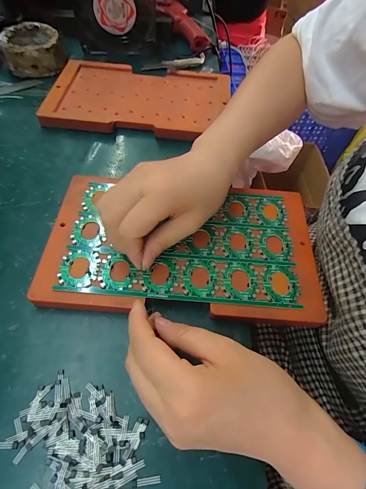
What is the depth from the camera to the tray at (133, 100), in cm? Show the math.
Edge pixels: (49, 91), (223, 109)
Real size across the line of sight ≈ 24.0 cm
Apparent size = √((223 - 49)² + (109 - 91)²) = 175 px
Focal length ≈ 280 px
Distance = focal length × real size / apparent size = 280 × 24.0 / 175 = 38.4 cm
